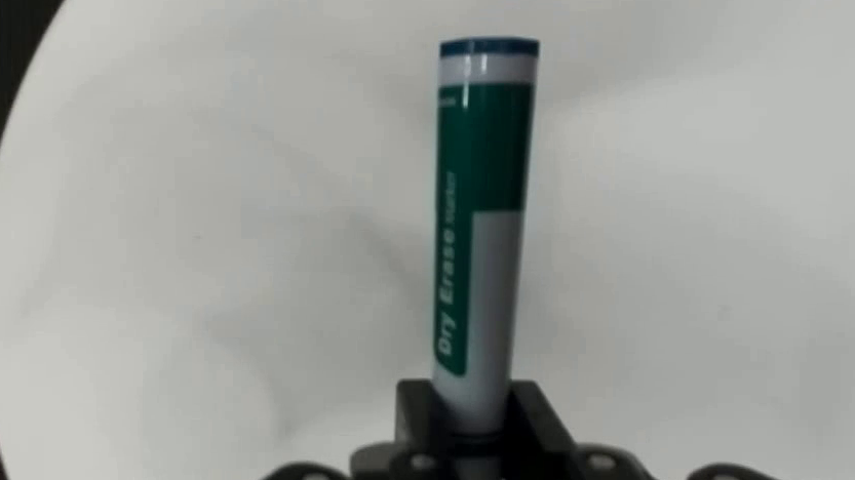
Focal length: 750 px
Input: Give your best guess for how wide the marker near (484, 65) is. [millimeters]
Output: Around 16 mm, I'd say.
